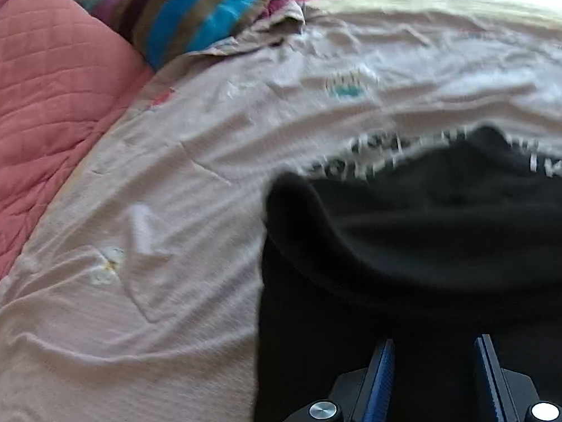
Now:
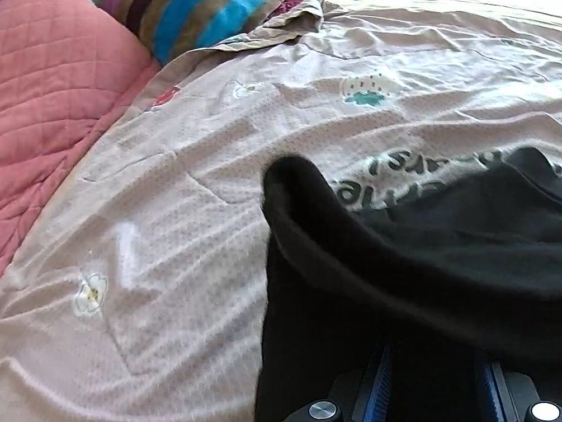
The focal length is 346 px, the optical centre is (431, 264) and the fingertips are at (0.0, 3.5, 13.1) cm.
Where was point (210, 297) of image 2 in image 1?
[221, 253]
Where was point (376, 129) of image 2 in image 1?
[356, 116]
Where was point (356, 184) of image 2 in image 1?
[341, 162]
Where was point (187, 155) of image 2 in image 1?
[191, 145]
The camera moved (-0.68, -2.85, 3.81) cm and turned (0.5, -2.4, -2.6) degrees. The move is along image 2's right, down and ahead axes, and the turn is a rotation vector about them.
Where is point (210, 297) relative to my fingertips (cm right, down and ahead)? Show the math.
Same point in image 1: (221, 253)
Lens distortion: too large to triangulate
Depth by eye ≈ 15.5 cm
Right of the camera ≈ -11.7 cm
Down from the camera ≈ 1.7 cm
From the fingertips = (right, down, depth) - fingertips = (-11.7, 1.7, 15.5) - (0.0, 3.5, 13.1) = (-11.7, -1.8, 2.4) cm
Between the fingers? no
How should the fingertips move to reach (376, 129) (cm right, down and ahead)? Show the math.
Same point in image 1: (356, 116)
Lens distortion: too large to triangulate
Depth by eye ≈ 25.2 cm
Right of the camera ≈ -4.3 cm
Down from the camera ≈ -10.5 cm
From the fingertips = (right, down, depth) - fingertips = (-4.3, -10.5, 25.2) - (0.0, 3.5, 13.1) = (-4.3, -14.0, 12.1) cm
Between the fingers? no
